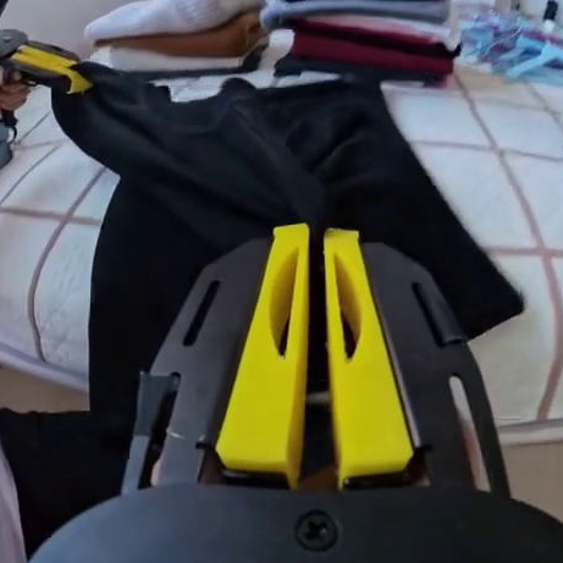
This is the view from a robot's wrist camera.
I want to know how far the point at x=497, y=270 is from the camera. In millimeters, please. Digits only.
242

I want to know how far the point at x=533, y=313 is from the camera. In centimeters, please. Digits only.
23.3

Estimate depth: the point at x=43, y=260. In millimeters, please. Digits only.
327

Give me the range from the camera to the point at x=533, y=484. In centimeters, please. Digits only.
53.4

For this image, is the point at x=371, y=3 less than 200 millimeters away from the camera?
Nope

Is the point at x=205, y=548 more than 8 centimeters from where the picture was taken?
Nope

